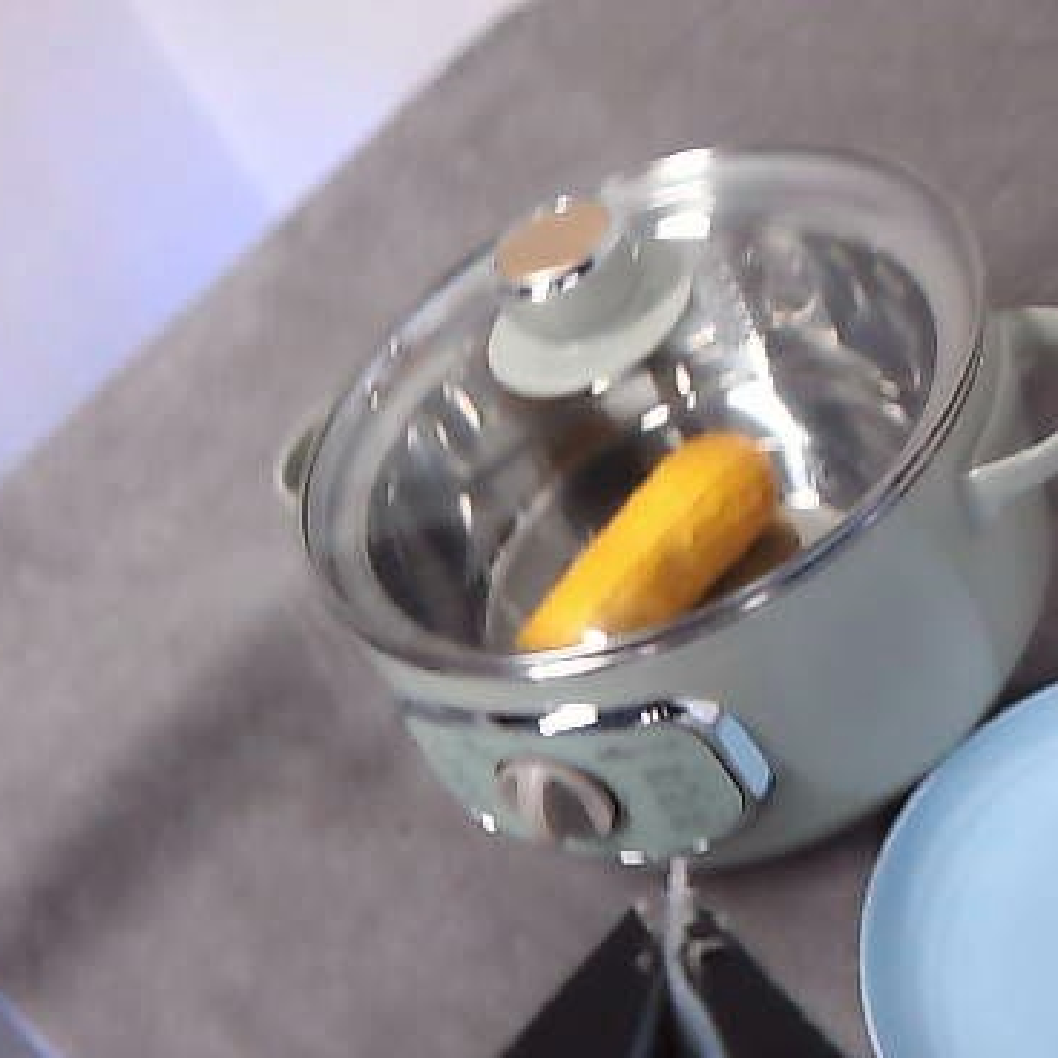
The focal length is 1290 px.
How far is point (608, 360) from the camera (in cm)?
39.9
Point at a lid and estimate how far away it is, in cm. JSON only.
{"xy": [751, 323], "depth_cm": 49.8}
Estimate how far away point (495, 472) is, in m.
0.51
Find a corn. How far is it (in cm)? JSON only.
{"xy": [700, 510], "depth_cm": 45.8}
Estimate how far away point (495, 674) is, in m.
0.38
